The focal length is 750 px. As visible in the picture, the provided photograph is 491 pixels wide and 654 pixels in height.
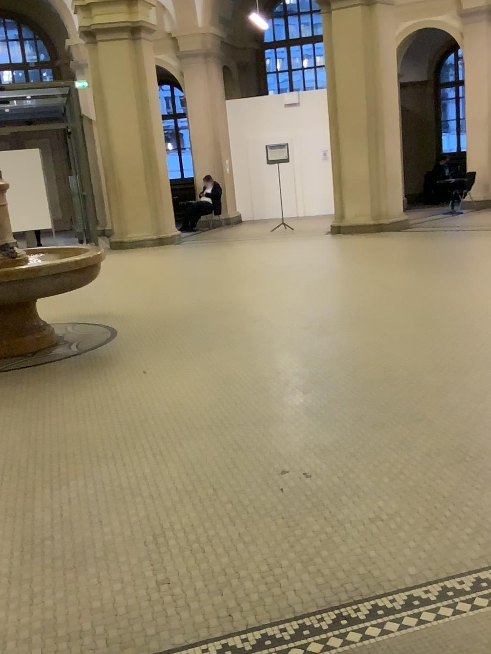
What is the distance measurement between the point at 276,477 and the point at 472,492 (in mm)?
885

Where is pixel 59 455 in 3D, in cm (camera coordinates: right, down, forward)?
(-98, 69, 402)

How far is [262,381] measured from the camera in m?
4.94

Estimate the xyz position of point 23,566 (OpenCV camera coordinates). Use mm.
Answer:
(-840, 910, 2885)

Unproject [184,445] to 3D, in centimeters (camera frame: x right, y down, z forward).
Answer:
(-32, 63, 400)

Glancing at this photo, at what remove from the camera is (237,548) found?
113 inches

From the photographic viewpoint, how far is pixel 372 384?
4.64m

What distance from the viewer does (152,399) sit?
481 cm

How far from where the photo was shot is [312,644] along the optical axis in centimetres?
224

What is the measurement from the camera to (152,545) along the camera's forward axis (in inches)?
116

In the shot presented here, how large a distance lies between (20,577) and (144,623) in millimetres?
631

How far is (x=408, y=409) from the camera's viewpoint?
4157mm

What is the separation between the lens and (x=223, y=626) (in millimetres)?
2376

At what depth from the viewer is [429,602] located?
2.38 meters
